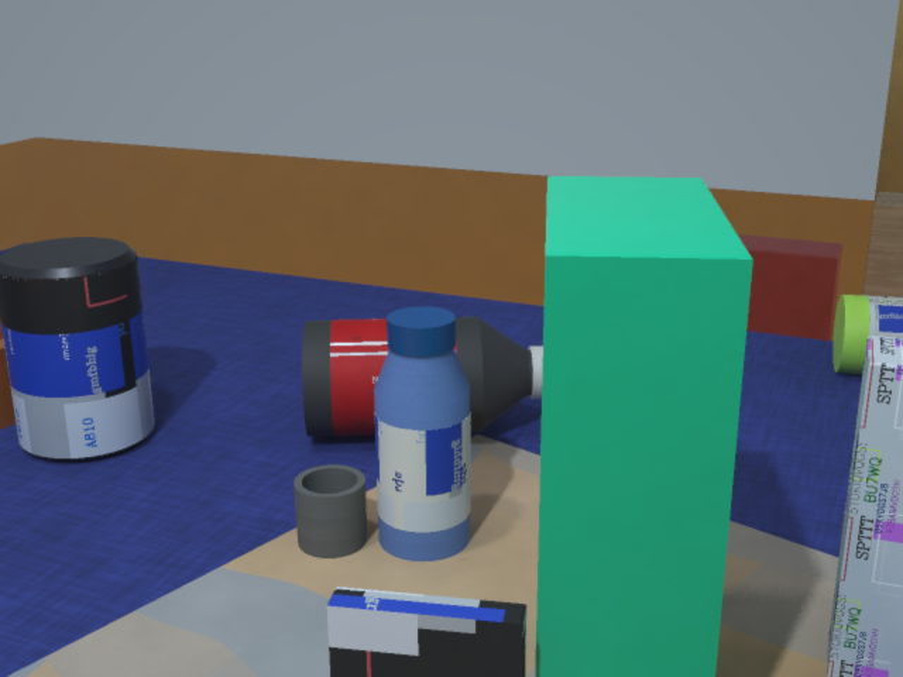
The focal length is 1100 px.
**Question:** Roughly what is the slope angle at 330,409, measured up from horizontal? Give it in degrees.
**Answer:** 79

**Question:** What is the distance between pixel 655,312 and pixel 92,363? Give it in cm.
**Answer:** 37.6

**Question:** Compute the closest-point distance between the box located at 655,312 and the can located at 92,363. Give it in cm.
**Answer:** 27.0

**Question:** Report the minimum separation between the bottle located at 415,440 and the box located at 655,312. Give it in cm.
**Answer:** 6.2

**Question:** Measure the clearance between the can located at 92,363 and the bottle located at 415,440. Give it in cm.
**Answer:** 17.0

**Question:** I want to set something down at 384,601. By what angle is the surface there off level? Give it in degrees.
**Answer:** 2

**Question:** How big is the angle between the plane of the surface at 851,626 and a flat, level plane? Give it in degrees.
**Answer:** 90

